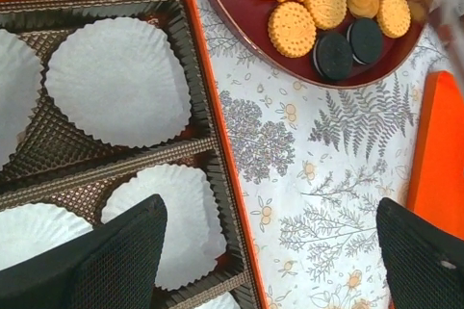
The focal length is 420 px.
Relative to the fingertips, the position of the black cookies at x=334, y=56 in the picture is higher.
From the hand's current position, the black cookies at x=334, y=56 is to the right.
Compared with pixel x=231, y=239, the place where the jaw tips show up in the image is higher.
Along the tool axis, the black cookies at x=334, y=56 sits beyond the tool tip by 240 mm.
